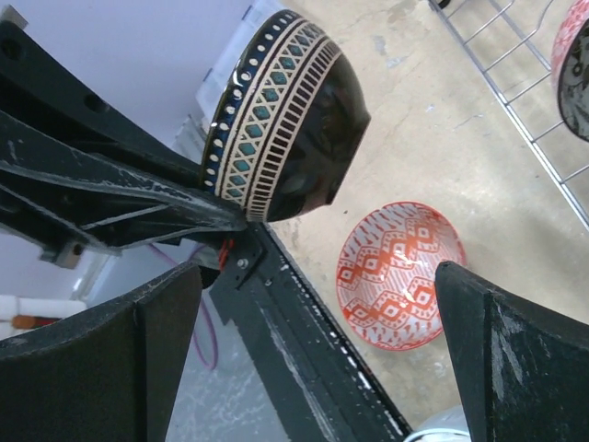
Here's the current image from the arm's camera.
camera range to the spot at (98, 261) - 927 millimetres
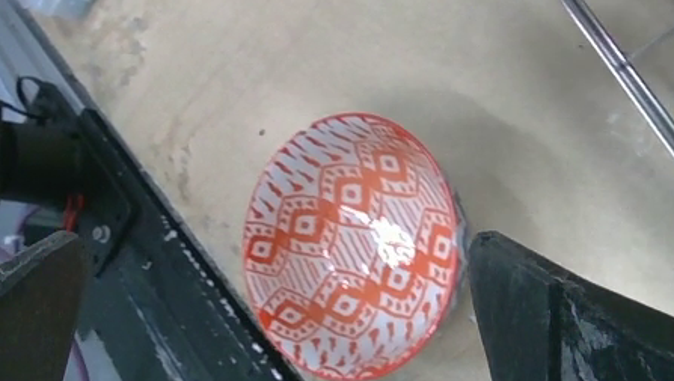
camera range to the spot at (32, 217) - 558 millimetres
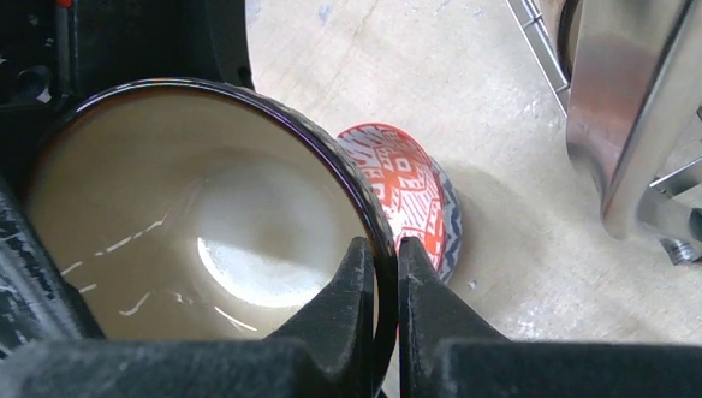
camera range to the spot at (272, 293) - 163 millimetres
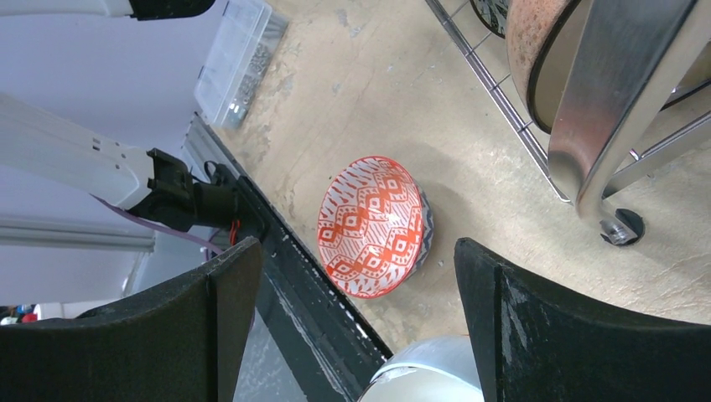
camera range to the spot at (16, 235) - 651 millimetres
